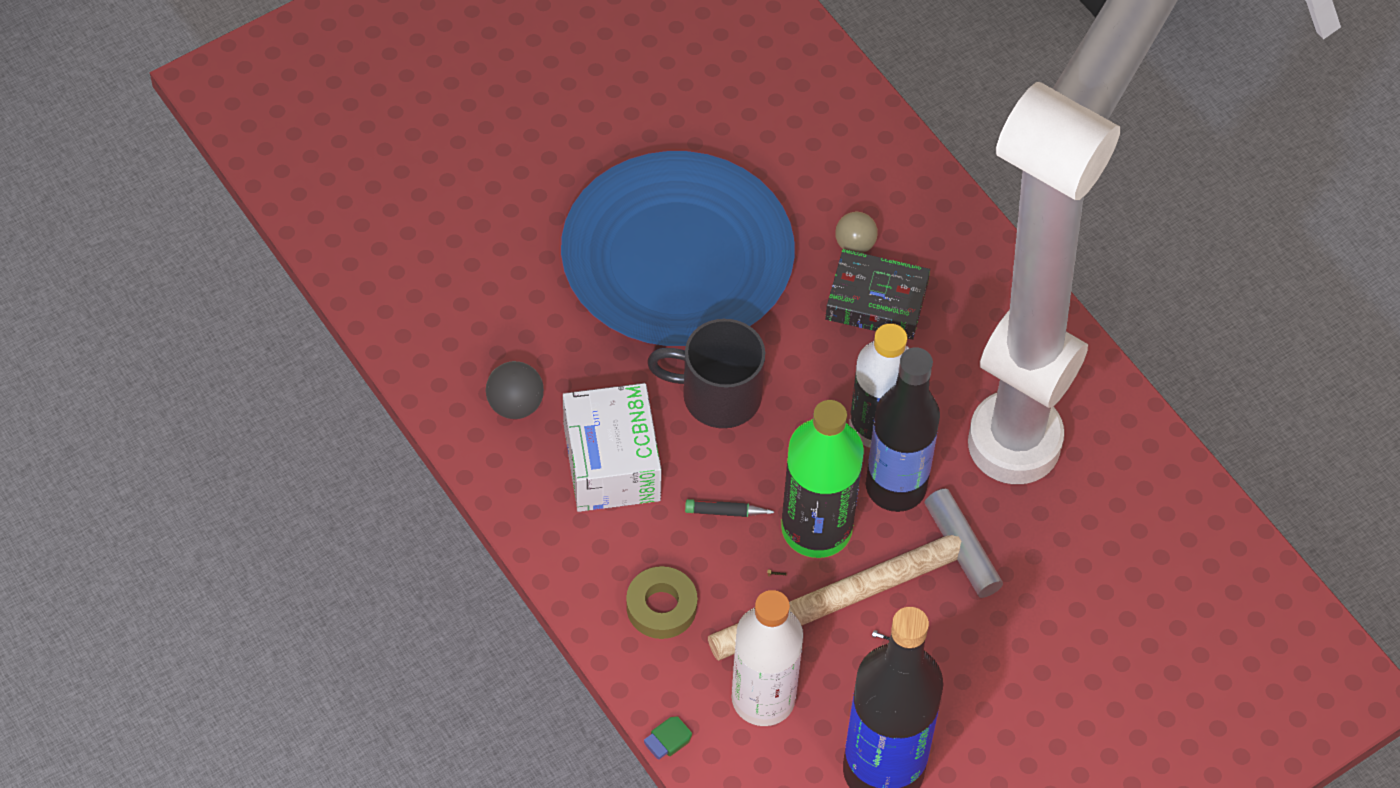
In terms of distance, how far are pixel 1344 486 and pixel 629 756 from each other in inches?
37.13

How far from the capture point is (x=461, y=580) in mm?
3637

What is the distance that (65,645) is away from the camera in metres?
3.582

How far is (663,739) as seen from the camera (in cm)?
281.3

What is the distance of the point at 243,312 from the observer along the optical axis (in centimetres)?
382.1

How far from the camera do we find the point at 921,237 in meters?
3.118

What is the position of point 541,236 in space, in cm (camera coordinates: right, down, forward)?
(-16.1, -16.0, 310.8)

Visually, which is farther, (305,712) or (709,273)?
(305,712)

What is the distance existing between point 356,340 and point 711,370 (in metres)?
0.355

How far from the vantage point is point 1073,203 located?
8.301ft

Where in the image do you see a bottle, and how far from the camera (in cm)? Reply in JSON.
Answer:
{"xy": [904, 436], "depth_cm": 283.3}

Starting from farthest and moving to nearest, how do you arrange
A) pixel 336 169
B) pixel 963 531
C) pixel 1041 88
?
pixel 336 169
pixel 963 531
pixel 1041 88

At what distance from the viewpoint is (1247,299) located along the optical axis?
12.682 ft

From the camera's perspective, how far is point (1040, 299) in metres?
2.683

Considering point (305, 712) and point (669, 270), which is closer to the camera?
point (669, 270)

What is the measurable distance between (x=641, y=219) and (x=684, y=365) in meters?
0.216

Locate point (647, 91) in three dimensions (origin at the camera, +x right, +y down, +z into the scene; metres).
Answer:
(-0.055, -0.317, 3.204)

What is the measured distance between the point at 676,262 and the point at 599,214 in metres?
0.094
